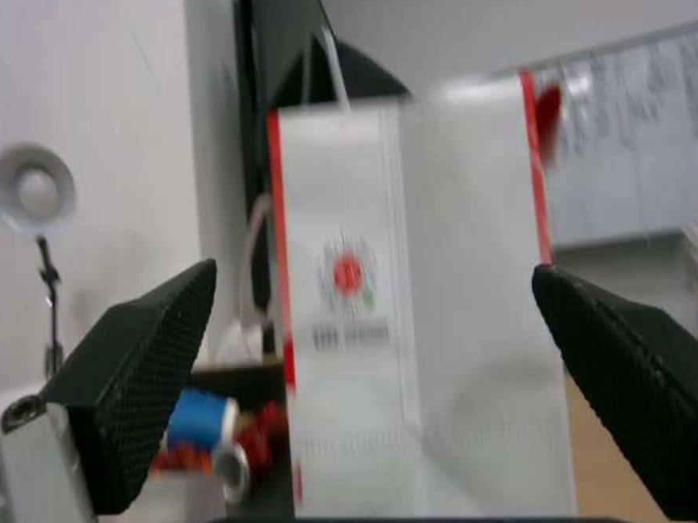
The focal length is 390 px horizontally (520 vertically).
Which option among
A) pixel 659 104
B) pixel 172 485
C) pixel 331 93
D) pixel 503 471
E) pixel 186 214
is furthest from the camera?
pixel 659 104

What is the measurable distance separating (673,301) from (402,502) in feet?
10.166

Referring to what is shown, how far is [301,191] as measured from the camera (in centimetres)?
29.4

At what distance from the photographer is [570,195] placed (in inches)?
93.66

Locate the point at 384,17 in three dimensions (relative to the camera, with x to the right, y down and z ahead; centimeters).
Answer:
(28.0, -146.0, 303.7)

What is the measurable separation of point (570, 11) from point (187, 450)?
318.8 centimetres

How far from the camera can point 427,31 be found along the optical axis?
2952 mm

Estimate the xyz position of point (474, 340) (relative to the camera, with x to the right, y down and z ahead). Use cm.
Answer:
(9.0, 4.2, 27.8)

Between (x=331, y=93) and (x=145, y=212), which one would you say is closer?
(x=145, y=212)

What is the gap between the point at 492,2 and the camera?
2.842 m

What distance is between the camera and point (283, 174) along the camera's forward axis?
11.57 inches

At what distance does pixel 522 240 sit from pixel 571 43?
9.950ft

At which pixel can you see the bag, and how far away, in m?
[418, 308], 0.286 m

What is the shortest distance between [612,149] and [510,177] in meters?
2.564

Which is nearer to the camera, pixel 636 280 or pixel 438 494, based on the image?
pixel 438 494

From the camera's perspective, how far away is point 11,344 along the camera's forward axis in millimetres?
1011

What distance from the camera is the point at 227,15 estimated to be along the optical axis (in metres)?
1.125

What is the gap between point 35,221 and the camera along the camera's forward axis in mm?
659
